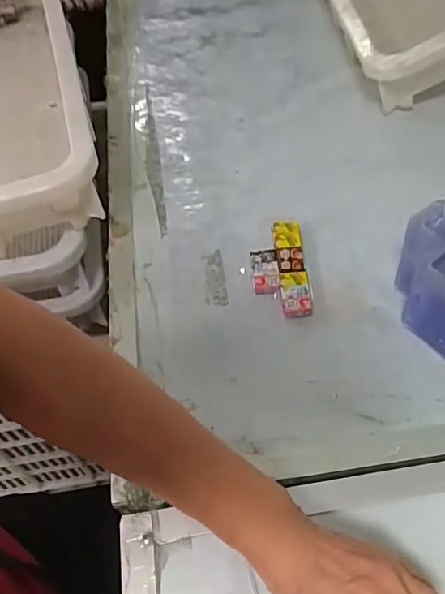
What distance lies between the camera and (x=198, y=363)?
44.4cm

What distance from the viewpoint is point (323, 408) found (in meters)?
0.399

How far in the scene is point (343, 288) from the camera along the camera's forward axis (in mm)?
483

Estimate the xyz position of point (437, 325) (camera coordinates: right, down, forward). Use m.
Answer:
(0.178, 0.027, 0.406)

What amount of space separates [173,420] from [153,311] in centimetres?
20.9

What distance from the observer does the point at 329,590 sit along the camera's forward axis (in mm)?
238

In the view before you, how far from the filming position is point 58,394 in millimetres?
284

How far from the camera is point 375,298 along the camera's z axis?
47.3cm

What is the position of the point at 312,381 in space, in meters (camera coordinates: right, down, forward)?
(0.078, 0.075, 0.416)

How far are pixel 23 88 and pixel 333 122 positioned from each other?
1.211ft

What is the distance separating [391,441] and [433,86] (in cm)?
45.7

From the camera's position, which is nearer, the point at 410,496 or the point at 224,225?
the point at 410,496

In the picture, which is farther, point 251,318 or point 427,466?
point 251,318

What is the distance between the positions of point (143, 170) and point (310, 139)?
200mm

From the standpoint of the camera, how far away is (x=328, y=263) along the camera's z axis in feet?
1.663

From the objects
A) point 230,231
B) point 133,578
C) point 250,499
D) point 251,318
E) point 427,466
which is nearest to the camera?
point 250,499

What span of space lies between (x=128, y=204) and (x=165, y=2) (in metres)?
0.410

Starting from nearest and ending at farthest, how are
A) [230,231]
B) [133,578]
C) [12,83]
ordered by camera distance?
1. [133,578]
2. [230,231]
3. [12,83]

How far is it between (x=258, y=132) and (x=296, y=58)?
15.6cm

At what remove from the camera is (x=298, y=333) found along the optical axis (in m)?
0.456

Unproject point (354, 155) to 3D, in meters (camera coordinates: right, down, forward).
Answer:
(0.159, -0.149, 0.642)

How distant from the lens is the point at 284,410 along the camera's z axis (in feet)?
1.322

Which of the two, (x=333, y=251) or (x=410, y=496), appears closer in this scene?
(x=410, y=496)
